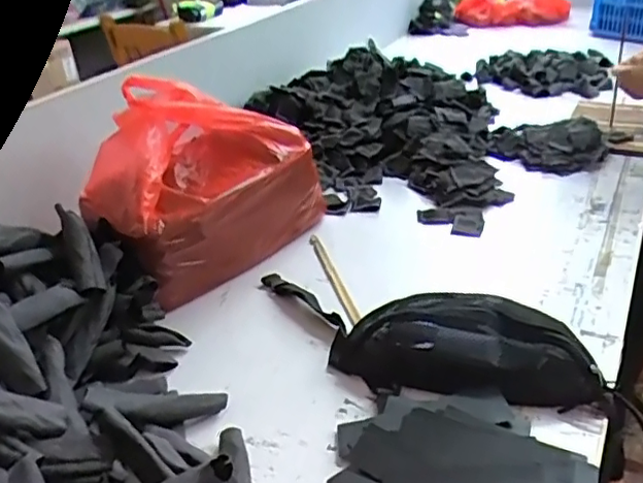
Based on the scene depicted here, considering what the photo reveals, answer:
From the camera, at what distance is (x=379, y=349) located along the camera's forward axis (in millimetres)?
721

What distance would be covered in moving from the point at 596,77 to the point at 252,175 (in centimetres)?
112.7

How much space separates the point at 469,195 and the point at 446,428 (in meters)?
0.555

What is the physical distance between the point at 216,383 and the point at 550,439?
375 mm

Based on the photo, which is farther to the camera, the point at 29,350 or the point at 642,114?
the point at 642,114

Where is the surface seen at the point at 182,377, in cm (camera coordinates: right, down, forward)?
(-16.9, 16.5, 74.7)

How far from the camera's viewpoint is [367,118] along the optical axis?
1.294 meters

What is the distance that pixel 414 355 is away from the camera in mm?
704

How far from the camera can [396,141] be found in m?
1.266

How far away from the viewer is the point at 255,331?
2.706 ft

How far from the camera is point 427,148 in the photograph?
116.4 cm

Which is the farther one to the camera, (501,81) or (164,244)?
(501,81)

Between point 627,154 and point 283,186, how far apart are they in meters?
0.714

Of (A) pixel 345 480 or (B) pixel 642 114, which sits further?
(B) pixel 642 114

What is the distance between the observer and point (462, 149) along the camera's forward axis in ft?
3.847

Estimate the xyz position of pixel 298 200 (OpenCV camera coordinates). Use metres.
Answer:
(-0.038, -0.067, 1.007)

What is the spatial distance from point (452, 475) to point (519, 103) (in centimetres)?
115.1

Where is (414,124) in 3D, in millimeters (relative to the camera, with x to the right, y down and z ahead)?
(190, -239, 1252)

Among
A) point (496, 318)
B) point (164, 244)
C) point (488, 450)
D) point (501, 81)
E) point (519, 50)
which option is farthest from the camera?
point (519, 50)

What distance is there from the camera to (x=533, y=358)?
2.241 ft

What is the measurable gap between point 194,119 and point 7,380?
0.462 m

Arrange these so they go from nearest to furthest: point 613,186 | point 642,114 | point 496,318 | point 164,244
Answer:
point 496,318 < point 164,244 < point 613,186 < point 642,114

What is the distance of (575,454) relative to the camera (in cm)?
60.6
